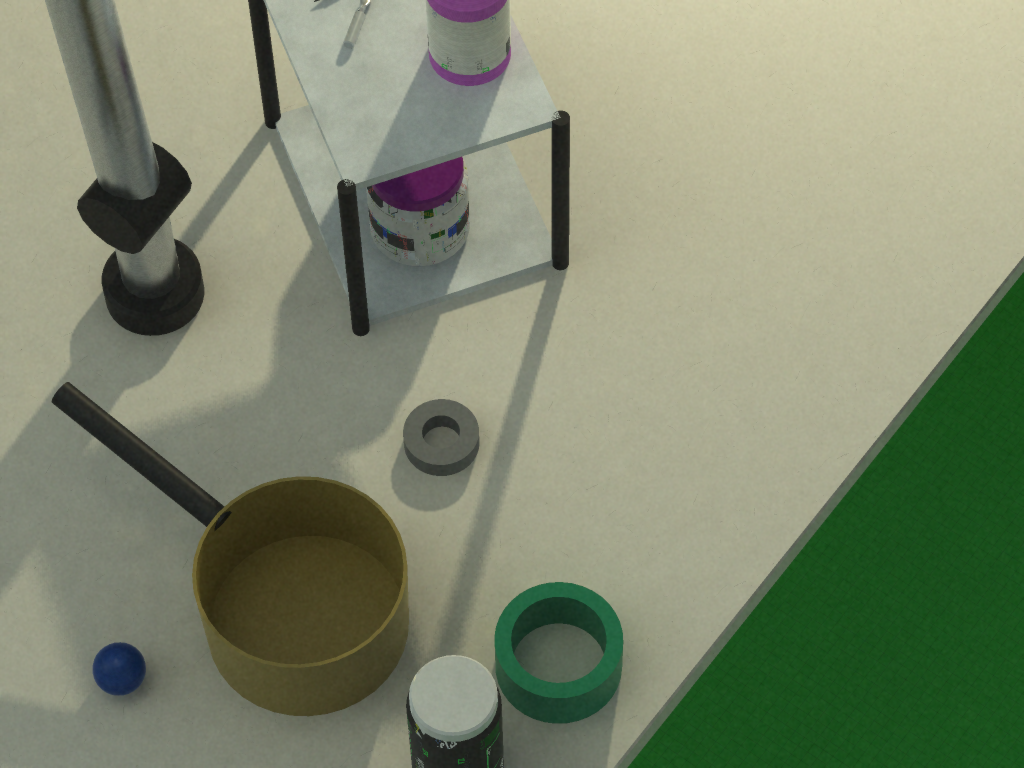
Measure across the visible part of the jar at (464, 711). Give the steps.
Physical span ≈ 7.1 cm
Edge pixels: (407, 713), (501, 710)
Apparent span = √((501 − 407)² + (713 − 710)²) = 94 px
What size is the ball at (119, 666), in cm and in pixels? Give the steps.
Physical span ≈ 4.2 cm
Edge pixels: (119, 642), (119, 695)
Apparent span = 695 − 642 = 53 px
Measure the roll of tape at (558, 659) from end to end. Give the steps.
Physical span ≈ 11.3 cm
Edge pixels: (558, 582), (558, 723)
Apparent span = 723 − 582 = 141 px
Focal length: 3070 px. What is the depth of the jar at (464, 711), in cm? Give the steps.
Depth = focal length × physical span ÷ apparent span = 3070 × 7.1 ÷ 94 = 231.9 cm
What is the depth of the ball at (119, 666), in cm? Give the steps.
Depth = focal length × physical span ÷ apparent span = 3070 × 4.2 ÷ 53 = 243.3 cm
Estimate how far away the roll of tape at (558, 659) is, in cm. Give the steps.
Depth = focal length × physical span ÷ apparent span = 3070 × 11.3 ÷ 141 = 246.0 cm
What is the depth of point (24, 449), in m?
2.588
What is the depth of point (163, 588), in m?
2.519
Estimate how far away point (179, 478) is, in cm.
245.4
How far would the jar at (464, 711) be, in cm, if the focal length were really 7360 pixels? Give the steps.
Depth = focal length × physical span ÷ apparent span = 7360 × 7.1 ÷ 94 = 555.9 cm
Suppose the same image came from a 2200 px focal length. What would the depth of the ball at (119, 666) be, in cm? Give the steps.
Depth = focal length × physical span ÷ apparent span = 2200 × 4.2 ÷ 53 = 174.3 cm
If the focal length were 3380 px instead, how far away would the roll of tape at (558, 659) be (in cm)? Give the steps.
Depth = focal length × physical span ÷ apparent span = 3380 × 11.3 ÷ 141 = 270.9 cm
